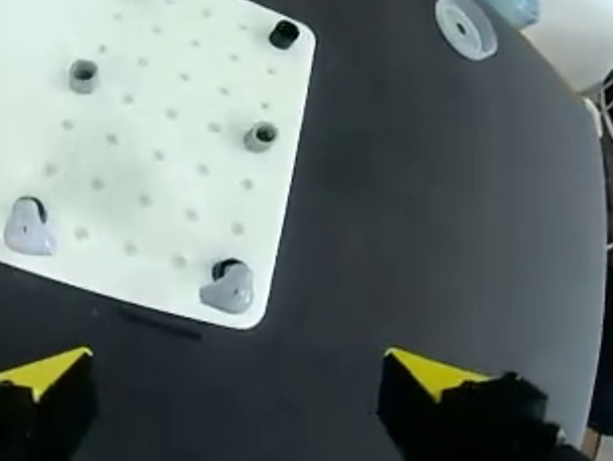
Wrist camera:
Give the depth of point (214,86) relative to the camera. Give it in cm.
~18.0 centimeters.

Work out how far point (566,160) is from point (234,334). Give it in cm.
~35.5 centimeters.

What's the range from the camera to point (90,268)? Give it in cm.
~14.3 centimeters.

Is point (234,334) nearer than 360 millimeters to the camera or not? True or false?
True.

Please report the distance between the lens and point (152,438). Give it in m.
~0.147 meters.

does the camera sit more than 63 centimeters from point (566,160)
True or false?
False.

